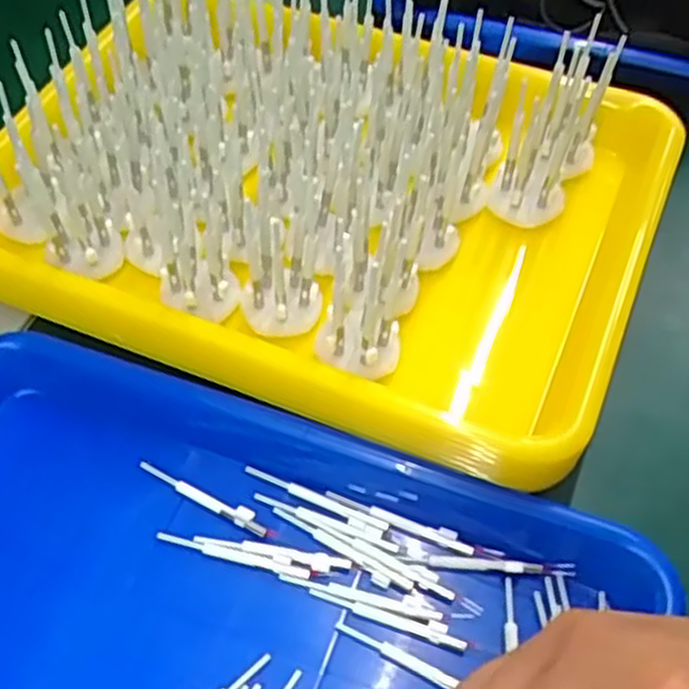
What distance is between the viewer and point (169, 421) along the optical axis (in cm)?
36.9

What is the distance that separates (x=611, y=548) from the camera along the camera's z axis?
0.328 meters

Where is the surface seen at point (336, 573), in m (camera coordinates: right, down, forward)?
(-0.003, 0.098, 0.334)

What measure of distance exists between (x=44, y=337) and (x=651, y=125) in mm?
338

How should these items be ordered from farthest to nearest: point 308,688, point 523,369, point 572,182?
point 572,182, point 523,369, point 308,688

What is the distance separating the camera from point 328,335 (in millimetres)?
357

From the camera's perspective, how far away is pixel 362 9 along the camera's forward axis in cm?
43.9

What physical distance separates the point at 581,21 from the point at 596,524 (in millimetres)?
374

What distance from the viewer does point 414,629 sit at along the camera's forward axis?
0.321 metres

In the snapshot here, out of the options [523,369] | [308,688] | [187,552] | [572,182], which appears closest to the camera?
[308,688]

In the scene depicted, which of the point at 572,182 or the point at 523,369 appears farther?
the point at 572,182

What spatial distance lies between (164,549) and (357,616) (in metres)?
0.088

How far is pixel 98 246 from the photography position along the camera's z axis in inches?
15.72

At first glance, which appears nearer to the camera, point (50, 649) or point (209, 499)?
point (50, 649)

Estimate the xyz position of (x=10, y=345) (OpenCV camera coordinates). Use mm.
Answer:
(-158, 0, 371)

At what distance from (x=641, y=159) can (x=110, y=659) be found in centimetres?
37.8

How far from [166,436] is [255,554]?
0.073 meters

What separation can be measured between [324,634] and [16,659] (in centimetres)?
12.5

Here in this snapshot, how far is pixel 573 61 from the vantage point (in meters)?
0.460

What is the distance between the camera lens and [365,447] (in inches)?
13.73

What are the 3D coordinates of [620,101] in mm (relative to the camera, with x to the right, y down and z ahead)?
(148, -130, 463)

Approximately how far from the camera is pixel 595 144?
467mm

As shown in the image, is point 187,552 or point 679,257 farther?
point 679,257
